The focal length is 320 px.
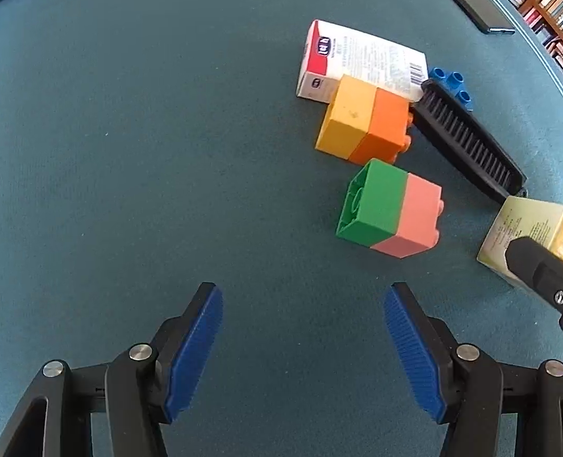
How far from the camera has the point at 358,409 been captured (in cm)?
13.5

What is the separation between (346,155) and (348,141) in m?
0.01

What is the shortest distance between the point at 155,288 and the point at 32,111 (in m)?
0.14

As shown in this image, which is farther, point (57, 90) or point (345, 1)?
point (345, 1)

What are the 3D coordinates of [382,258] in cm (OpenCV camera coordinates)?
(5.1, 1.6, 15.7)

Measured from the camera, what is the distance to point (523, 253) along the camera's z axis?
11.6 centimetres

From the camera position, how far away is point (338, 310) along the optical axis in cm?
14.7

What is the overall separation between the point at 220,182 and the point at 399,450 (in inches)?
6.63

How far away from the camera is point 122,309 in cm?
13.3

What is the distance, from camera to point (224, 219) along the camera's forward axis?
0.493 feet

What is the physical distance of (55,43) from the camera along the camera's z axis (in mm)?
158

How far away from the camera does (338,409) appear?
135 mm

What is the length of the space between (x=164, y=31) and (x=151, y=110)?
0.218 ft

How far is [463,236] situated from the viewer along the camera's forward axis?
167mm

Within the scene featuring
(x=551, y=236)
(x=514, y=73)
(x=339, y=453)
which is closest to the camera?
(x=551, y=236)

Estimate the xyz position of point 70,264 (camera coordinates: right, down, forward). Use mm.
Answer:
(-104, 19, 133)

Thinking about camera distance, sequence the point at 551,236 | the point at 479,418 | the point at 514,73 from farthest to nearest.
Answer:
the point at 514,73, the point at 551,236, the point at 479,418

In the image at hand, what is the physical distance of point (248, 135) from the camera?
16.3cm

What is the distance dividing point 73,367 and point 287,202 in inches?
5.41

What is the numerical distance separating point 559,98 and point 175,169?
399 millimetres

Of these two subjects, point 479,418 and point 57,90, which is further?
point 57,90

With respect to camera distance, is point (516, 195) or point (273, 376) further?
point (516, 195)

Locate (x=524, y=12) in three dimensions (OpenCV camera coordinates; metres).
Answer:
(1.016, -0.897, 0.817)
